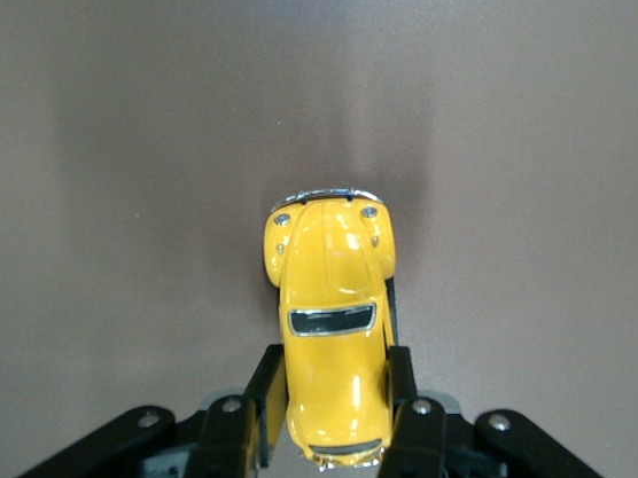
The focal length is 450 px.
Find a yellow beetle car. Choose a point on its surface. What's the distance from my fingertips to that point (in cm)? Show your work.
Where the fingertips would meet: pixel (340, 371), depth ≈ 16.4 cm
Yellow beetle car: pixel (331, 313), depth ≈ 14.5 cm
Forward = object depth - fingertip depth = 14.5 - 16.4 = -1.9 cm
Right of the fingertips ≈ -0.2 cm
Down from the fingertips ≈ -2.6 cm
Straight-line distance = √(forward² + right² + down²) = √((-1.9)² + (-0.2)² + (-2.6)²) = 3.2 cm
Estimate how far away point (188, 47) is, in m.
0.154
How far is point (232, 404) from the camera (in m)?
0.117
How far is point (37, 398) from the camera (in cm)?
16.7
